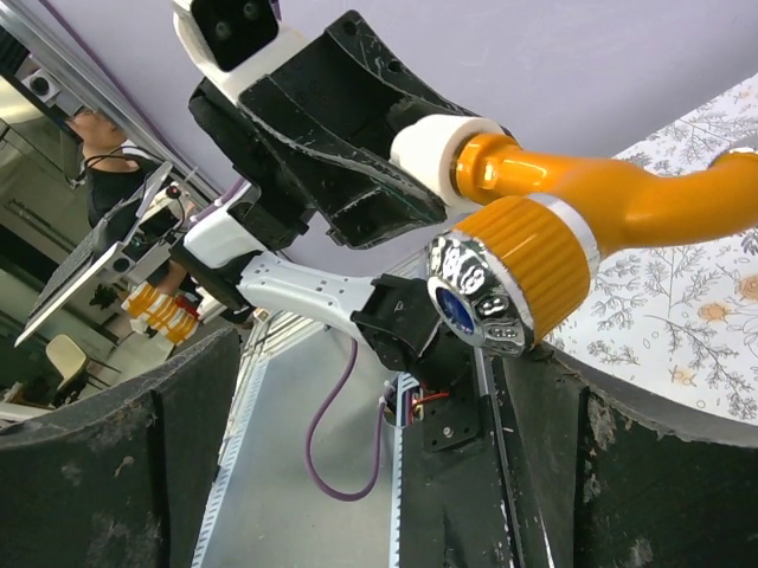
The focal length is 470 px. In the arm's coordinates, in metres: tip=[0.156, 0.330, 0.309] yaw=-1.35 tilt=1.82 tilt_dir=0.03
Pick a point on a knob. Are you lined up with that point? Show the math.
Knob: at (509, 278)
Going straight down, the gripper lands: below the image
Offset right in the image ≈ 0.050 m
Offset up in the image ≈ -0.030 m (measured in the arm's xy plane; from this camera angle, the point appears above the landing spot)
Image right, in the arm's axes = (cos(yaw), sin(yaw)) = (cos(-1.35), sin(-1.35)) = (0.219, -0.976)
Image up, in the arm's axes = (-sin(yaw), cos(yaw)) = (0.976, 0.219)
Move = offset right × image right + offset up × image up = 0.050 × (0.219, -0.976) + (-0.030) × (0.976, 0.219) = (-0.018, -0.055) m
Target = tip + move = (0.156, 0.330) + (-0.018, -0.055) = (0.138, 0.275) m
Length of the move = √((-0.018)² + (-0.055)²) = 0.058 m
Lined up (within 0.02 m)? 0.058 ≥ 0.02, so no
